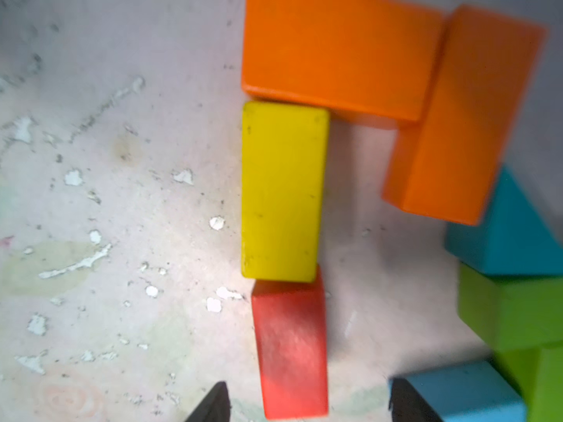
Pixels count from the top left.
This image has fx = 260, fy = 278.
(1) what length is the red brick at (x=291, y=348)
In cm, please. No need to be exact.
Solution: 6 centimetres
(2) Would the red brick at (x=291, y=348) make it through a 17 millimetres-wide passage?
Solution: No
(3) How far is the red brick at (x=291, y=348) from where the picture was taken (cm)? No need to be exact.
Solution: 11 centimetres
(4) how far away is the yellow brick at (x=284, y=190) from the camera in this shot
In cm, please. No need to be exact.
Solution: 9 centimetres
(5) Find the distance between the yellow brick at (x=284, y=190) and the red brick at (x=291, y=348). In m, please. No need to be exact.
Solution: 0.06 metres
